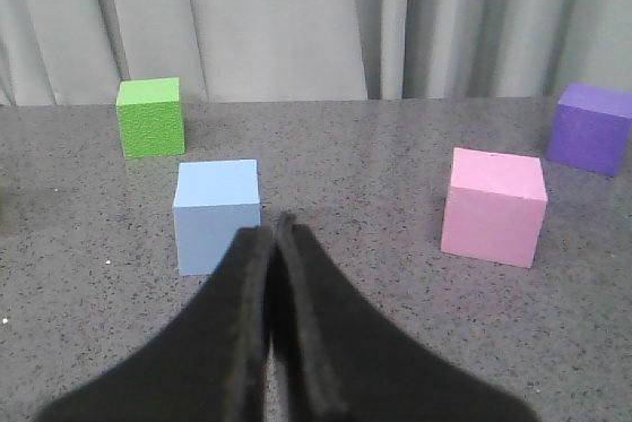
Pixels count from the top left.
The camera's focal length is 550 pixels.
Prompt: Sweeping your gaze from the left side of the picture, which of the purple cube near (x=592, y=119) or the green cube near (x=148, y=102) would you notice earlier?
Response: The green cube

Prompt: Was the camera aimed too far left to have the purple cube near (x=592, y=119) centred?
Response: Yes

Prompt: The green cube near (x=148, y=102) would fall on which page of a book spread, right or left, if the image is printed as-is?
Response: Left

